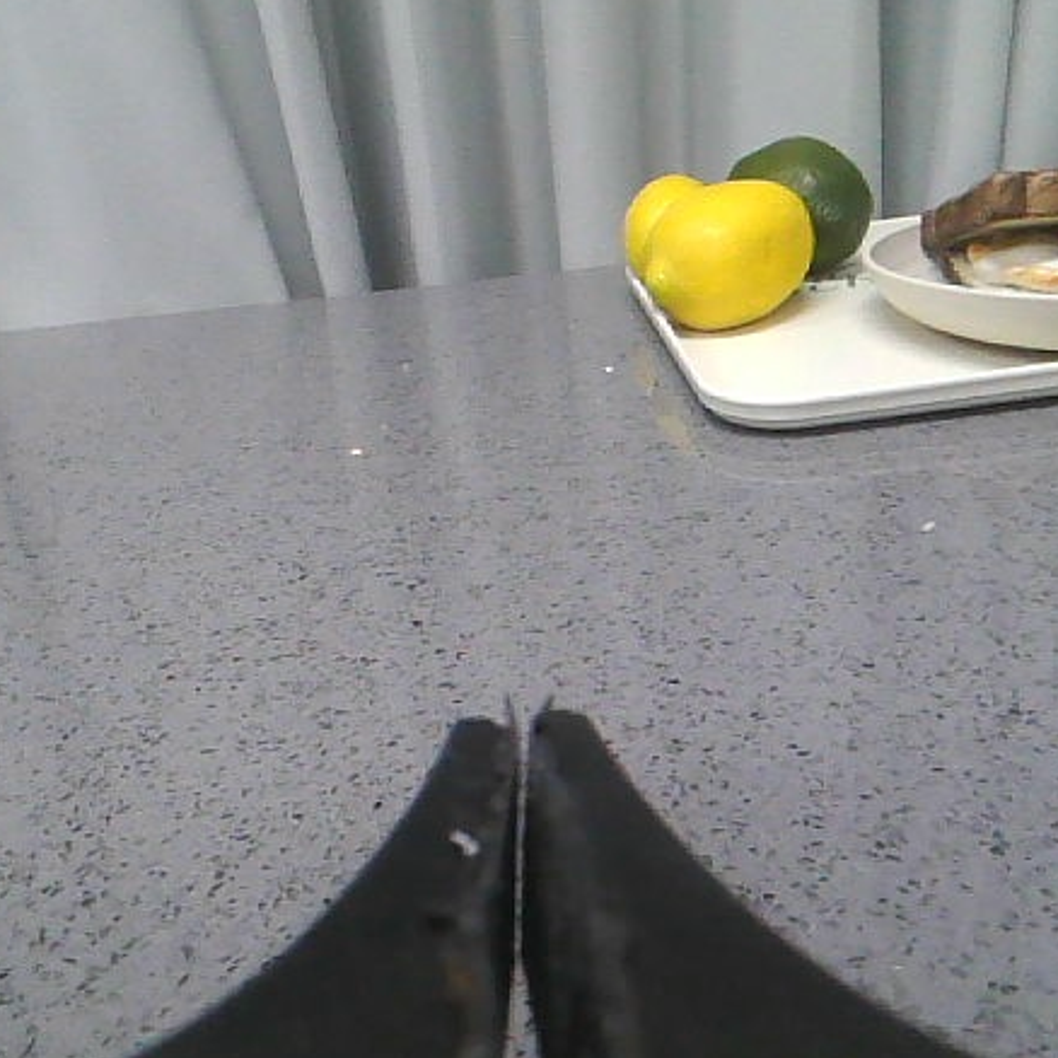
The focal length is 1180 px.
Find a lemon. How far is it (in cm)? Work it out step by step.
Pixel: (728, 254)
Endpoints: (646, 256), (810, 256)
Size in pixels = 810 - 646 = 164 px
Real size ≈ 7.4 cm
Depth = focal length · real size / size in pixels = 1180 · 7.4 / 164 = 53.2 cm
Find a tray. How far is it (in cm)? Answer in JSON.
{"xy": [834, 358], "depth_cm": 48.4}
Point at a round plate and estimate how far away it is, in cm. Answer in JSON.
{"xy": [984, 315], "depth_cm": 44.7}
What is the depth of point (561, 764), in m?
0.104
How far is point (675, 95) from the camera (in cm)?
70.0
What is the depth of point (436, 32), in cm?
66.1
